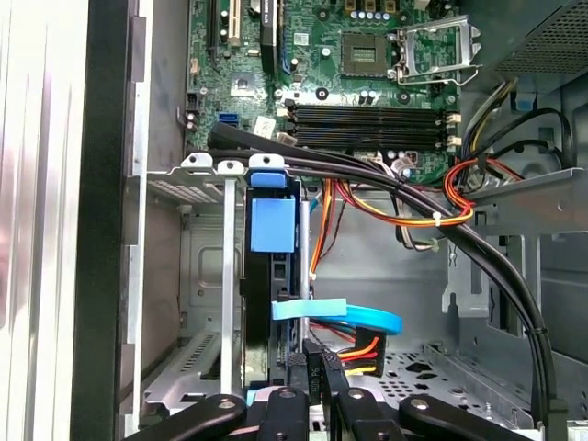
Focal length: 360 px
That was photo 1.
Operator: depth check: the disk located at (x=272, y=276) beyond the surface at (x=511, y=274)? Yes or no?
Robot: No.
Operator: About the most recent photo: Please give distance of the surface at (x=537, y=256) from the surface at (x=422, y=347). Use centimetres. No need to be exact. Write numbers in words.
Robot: Fifteen centimetres.
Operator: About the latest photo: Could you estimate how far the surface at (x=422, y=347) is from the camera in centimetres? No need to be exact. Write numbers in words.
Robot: Thirty-three centimetres.
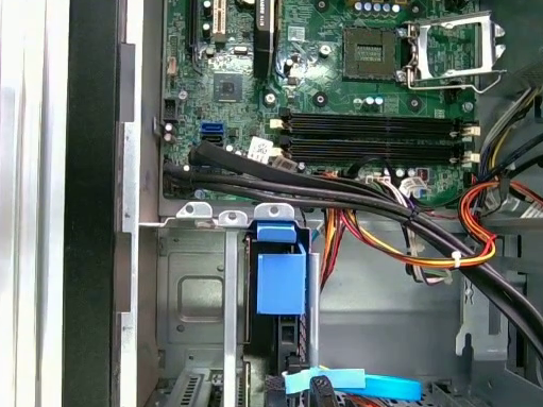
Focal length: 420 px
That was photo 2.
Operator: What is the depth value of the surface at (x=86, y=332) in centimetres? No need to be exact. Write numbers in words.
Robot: Sixteen centimetres.
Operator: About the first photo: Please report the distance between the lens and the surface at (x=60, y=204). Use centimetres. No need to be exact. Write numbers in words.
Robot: Thirty-three centimetres.
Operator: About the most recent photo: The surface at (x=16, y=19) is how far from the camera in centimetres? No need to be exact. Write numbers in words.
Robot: Thirty-four centimetres.
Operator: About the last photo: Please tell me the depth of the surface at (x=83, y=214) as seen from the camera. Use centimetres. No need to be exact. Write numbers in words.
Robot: Sixteen centimetres.
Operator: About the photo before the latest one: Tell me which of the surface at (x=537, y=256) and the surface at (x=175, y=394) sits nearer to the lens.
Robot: The surface at (x=175, y=394).
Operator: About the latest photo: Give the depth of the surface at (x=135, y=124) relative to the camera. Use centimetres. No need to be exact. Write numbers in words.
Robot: Seventeen centimetres.
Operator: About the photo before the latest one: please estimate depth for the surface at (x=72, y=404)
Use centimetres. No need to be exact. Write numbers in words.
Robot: Fifteen centimetres.
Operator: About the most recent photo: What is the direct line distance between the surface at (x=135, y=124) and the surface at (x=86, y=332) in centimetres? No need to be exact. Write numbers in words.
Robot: Eight centimetres.
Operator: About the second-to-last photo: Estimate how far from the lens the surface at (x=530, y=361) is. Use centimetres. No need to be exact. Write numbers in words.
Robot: Twenty-three centimetres.
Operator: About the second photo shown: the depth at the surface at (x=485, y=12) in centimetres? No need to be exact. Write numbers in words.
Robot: Thirty-two centimetres.
